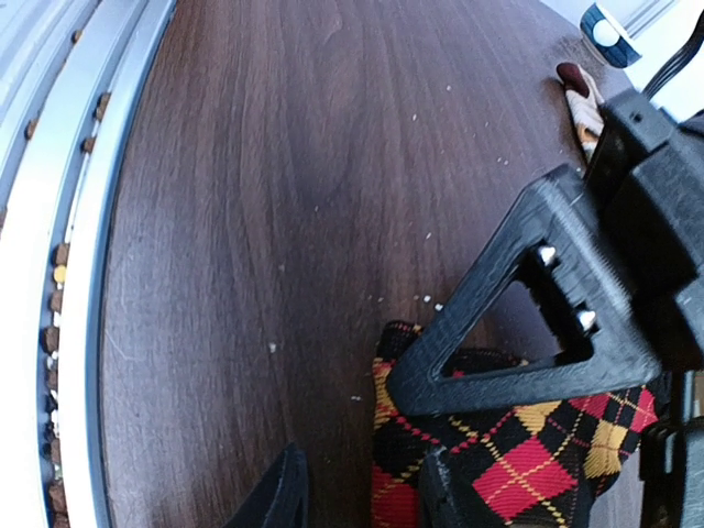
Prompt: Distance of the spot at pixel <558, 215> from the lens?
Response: approx. 9.1 cm

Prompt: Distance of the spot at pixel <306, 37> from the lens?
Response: approx. 17.9 cm

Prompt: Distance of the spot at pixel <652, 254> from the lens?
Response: approx. 6.8 cm

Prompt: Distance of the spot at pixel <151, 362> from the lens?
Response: approx. 10.1 cm

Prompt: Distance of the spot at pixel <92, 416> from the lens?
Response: approx. 8.7 cm

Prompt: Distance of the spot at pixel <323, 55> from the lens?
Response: approx. 17.9 cm

